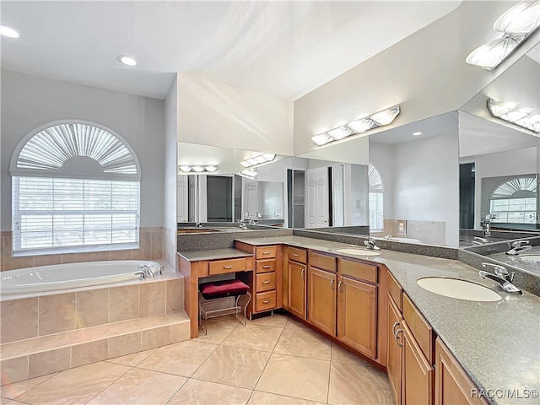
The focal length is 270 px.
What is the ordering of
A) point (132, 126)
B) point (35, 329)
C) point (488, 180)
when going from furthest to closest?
point (132, 126) > point (35, 329) > point (488, 180)

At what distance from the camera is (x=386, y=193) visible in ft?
8.52

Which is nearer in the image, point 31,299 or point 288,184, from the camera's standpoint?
point 31,299

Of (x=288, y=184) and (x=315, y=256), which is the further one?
(x=288, y=184)

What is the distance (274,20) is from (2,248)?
11.8 feet

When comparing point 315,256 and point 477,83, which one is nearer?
point 477,83

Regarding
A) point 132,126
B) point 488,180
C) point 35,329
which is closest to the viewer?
point 488,180

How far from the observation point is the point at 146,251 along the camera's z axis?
3680mm

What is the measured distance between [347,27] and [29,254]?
4023 millimetres

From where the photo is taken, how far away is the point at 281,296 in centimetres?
305

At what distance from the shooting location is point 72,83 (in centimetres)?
325

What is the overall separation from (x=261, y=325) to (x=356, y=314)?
3.71 feet

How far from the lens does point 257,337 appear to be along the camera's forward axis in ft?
8.62

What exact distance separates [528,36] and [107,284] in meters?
3.51

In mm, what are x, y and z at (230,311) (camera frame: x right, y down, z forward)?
(-458, 1274, 3164)

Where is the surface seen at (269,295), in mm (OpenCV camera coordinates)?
(-5, 1033, 3006)

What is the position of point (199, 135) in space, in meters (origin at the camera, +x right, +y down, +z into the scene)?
(-0.82, -0.78, 3.17)

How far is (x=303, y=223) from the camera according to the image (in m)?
3.66

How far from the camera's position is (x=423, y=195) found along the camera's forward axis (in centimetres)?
229

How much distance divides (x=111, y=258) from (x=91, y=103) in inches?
77.4

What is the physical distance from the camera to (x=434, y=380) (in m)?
1.02

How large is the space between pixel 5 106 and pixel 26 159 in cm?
59

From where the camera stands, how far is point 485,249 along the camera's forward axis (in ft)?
5.81
